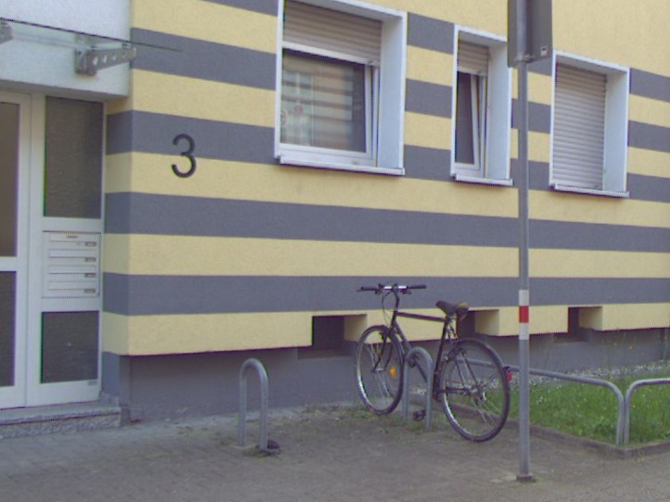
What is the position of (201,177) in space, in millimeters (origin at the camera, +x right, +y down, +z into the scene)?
(-963, -521, 7000)

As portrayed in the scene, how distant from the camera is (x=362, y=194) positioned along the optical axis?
7.87 meters

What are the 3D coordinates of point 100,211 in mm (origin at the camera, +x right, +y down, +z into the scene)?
(-1686, -278, 6994)

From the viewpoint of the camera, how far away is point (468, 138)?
9.34 meters

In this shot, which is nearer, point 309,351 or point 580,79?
point 309,351

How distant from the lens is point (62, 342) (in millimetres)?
6838

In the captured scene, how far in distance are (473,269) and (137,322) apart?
130 inches

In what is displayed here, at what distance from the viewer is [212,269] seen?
7053 millimetres

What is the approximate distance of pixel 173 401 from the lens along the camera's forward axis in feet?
23.2

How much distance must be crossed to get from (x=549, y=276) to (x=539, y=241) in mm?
372

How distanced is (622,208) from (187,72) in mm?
5239

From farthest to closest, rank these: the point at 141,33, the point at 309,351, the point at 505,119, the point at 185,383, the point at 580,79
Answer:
the point at 580,79, the point at 505,119, the point at 309,351, the point at 185,383, the point at 141,33

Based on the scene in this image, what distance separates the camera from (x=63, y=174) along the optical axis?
22.4 feet

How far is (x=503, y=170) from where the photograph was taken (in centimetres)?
897

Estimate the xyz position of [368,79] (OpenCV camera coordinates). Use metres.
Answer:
(0.32, -1.47, 8.38)

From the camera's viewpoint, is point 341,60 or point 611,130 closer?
point 341,60

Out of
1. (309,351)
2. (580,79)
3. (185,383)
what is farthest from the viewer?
(580,79)

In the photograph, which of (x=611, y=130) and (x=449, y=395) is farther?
(x=611, y=130)

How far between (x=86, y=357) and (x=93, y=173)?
4.22ft

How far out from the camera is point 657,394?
24.7 ft

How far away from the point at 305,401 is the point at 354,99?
2.71 m

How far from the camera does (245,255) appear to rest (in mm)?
7225

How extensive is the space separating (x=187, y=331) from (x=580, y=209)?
15.0 feet
